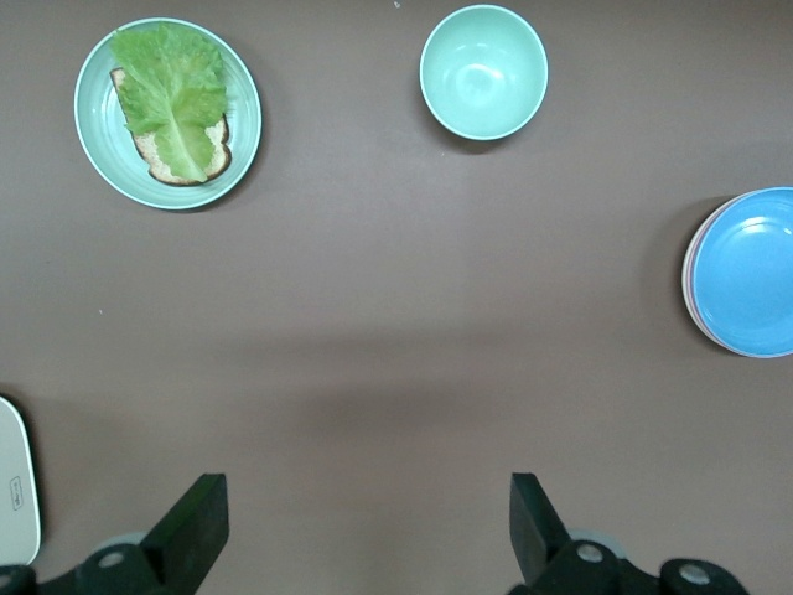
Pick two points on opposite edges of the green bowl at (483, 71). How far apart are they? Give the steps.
Physical size ≈ 13.3 cm
Edge pixels: (420, 72), (547, 72)
Size in pixels = 547 - 420 = 127 px
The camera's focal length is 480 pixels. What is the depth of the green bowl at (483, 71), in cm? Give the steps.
Distance from the camera = focal length * physical size / size in pixels = 480 * 13.3 / 127 = 50.3 cm
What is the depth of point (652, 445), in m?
0.62
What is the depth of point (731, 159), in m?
0.57
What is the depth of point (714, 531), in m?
0.64
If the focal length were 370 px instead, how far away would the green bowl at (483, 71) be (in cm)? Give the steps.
Distance from the camera = focal length * physical size / size in pixels = 370 * 13.3 / 127 = 38.7 cm
